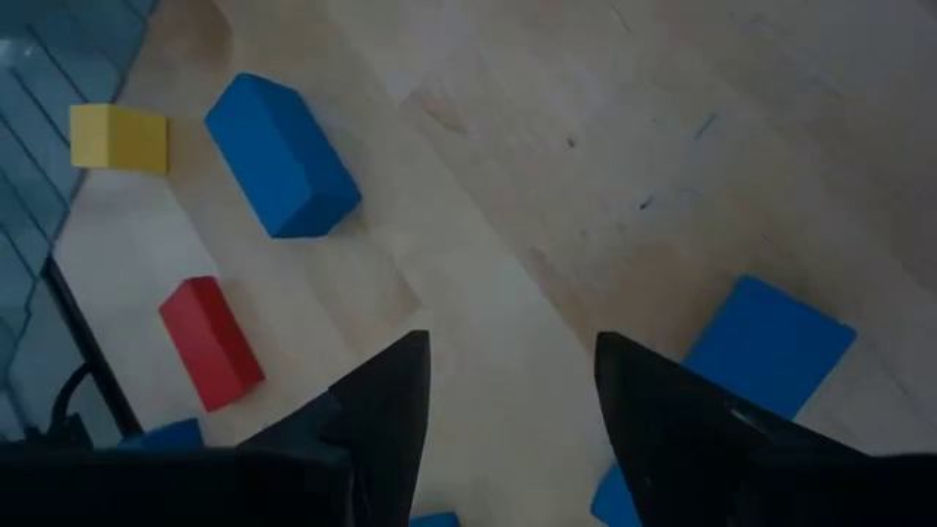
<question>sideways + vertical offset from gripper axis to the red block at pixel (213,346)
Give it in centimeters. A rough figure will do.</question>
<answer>It's 13 centimeters to the left and 6 centimeters down.</answer>
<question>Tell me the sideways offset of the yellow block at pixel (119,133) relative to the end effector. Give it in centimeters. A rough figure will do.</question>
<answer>About 18 centimeters to the left.</answer>
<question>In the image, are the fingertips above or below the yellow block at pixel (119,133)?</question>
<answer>The fingertips appear below the yellow block at pixel (119,133) in the image.</answer>
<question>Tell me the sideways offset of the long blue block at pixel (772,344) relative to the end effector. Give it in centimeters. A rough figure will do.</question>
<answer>About 7 centimeters to the right.</answer>
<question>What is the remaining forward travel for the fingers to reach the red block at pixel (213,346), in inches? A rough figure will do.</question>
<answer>Approximately 4 inches.</answer>
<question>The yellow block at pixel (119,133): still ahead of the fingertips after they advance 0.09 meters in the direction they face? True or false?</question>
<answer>True</answer>
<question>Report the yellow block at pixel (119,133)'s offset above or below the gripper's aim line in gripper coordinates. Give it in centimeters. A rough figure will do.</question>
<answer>It's 4 centimeters up in the gripper's frame.</answer>
